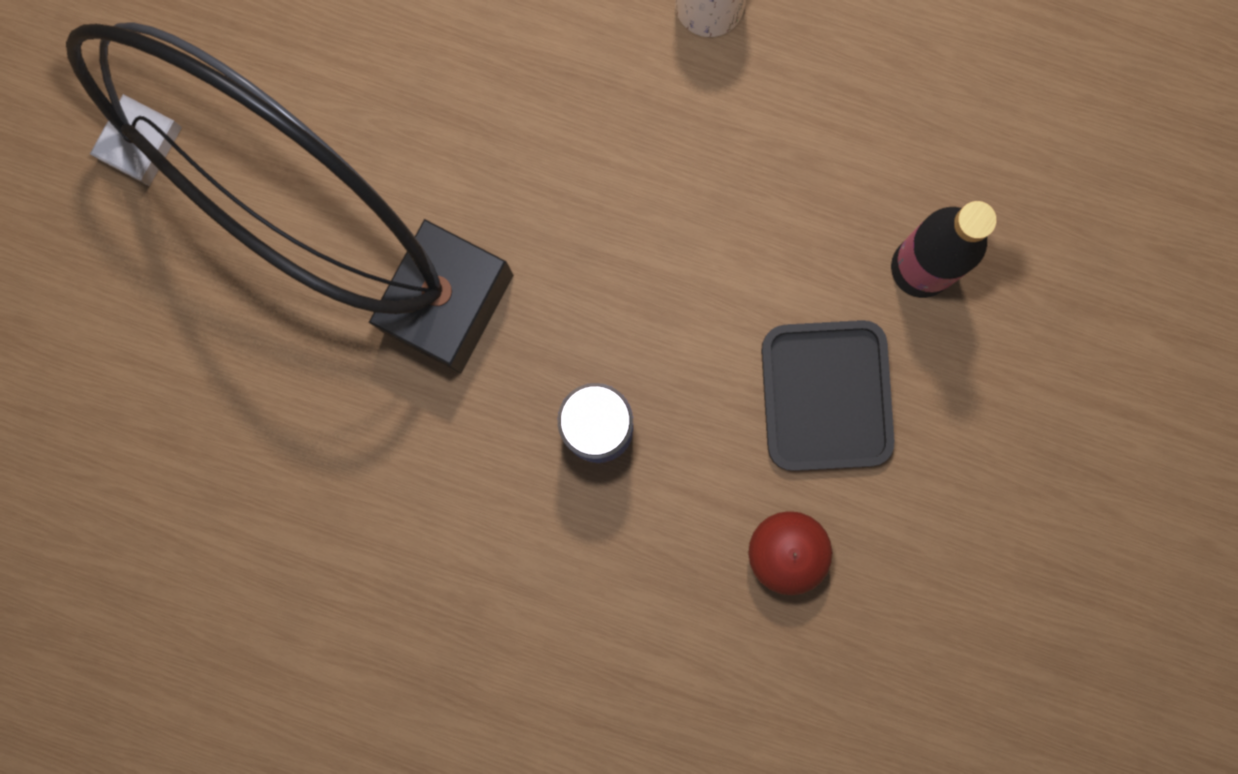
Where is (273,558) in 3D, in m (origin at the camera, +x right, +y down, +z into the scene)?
(-0.328, 0.163, 1.397)

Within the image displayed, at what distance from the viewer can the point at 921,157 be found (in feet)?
4.664

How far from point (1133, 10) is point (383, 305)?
78.4 centimetres

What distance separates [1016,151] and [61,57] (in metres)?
0.933

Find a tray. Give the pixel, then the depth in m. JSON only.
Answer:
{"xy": [827, 395], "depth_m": 1.400}

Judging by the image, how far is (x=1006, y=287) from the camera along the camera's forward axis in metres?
1.410

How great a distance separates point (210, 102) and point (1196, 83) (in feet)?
3.136

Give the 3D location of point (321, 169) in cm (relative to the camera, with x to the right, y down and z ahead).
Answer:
(-28.8, -21.0, 142.8)

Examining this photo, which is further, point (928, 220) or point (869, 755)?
point (869, 755)

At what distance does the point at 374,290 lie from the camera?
4.650ft

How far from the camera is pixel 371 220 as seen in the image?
4.669 feet

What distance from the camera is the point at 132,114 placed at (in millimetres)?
1405

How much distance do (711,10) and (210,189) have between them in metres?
0.510

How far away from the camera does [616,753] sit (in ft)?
4.521

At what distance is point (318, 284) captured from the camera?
1.183 m

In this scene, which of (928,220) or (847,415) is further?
(847,415)

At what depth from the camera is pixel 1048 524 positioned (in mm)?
1391

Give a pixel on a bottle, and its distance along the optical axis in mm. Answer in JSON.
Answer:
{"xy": [943, 249], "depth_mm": 1244}
